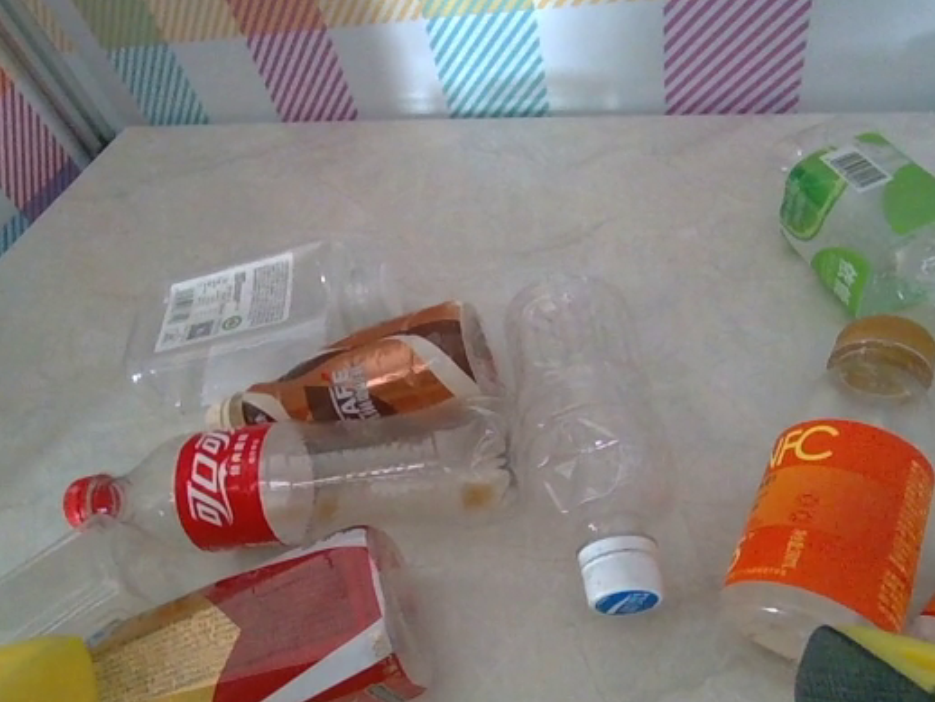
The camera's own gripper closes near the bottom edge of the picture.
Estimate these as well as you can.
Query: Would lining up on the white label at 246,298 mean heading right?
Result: No
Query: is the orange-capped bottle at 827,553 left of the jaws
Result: No
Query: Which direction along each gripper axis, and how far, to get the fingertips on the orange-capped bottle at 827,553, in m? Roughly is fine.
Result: Right: 0.13 m; down: 0.08 m; forward: 0.12 m
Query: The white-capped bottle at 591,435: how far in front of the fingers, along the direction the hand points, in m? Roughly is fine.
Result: 0.19 m
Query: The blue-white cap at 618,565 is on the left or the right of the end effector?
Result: Right
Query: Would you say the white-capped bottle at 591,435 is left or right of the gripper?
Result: Right
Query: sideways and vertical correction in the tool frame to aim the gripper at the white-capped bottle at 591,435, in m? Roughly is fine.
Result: Right: 0.06 m; down: 0.07 m
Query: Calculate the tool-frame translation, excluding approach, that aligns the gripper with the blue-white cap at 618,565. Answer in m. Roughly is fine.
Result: Right: 0.07 m; down: 0.10 m
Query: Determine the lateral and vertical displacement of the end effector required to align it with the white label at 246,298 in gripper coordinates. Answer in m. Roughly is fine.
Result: Left: 0.12 m; down: 0.06 m
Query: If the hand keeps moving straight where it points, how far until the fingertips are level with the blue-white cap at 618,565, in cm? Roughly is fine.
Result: 15 cm
